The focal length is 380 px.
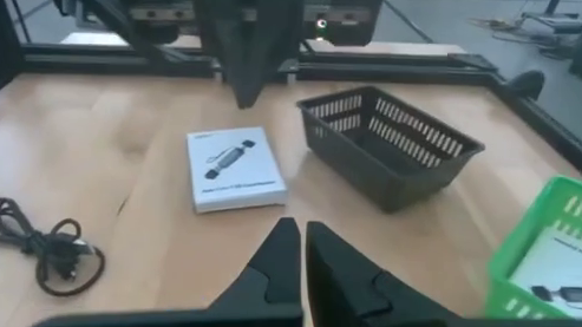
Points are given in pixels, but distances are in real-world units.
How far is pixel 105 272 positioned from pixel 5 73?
415 millimetres

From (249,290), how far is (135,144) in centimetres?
39.5

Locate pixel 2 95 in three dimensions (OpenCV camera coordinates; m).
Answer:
(-0.380, -0.090, 0.492)

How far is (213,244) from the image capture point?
1.022 ft

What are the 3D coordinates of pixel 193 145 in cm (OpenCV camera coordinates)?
(-10.3, -1.8, 40.0)

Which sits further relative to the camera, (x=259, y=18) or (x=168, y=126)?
(x=168, y=126)

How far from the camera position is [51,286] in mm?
264

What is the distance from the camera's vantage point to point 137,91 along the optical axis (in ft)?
1.721

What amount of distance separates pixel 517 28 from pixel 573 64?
0.718 meters

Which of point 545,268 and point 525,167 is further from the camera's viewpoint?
point 525,167

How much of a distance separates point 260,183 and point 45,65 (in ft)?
1.357

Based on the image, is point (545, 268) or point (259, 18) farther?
point (545, 268)

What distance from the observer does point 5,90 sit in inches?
19.86

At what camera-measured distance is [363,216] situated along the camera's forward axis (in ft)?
1.165

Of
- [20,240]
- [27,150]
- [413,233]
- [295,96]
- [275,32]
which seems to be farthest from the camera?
[295,96]

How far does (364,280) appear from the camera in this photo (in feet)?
0.236

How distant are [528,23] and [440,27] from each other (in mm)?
878

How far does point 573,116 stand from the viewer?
104.16 inches

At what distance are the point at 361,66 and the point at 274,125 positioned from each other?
21.6 centimetres

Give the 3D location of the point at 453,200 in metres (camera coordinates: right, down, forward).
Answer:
(0.161, 0.037, 0.385)

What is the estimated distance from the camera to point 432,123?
402 mm

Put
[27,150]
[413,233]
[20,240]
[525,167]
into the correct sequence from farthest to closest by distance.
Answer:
1. [525,167]
2. [27,150]
3. [413,233]
4. [20,240]

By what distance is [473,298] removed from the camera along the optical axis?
0.291 metres
